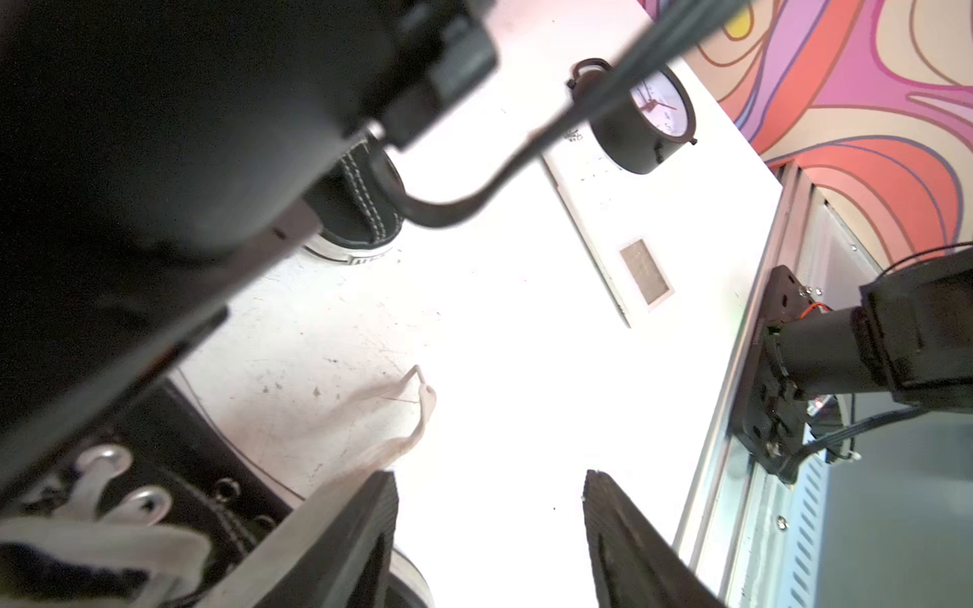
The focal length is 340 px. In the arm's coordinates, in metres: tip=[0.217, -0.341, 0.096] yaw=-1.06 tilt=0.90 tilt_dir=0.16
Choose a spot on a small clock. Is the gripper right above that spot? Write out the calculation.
Small clock: at (652, 113)
Where the gripper would land: (419, 466)
Gap right in the image ~ 0.159 m
Gap up in the image ~ 0.238 m
Image right, in the arm's axes = (cos(yaw), sin(yaw)) = (cos(-1.06), sin(-1.06)) = (0.489, -0.872)
Image up, in the arm's axes = (-sin(yaw), cos(yaw)) = (0.872, 0.489)
Move = gap right * image right + gap up * image up = 0.159 * (0.489, -0.872) + 0.238 * (0.872, 0.489) = (0.285, -0.022) m
Goal = tip + move = (0.217, -0.341) + (0.285, -0.022) = (0.502, -0.363) m
Length of the move = sqrt(0.285**2 + (-0.022)**2) = 0.286 m
Lined up (within 0.02 m)? 0.286 >= 0.02, so no
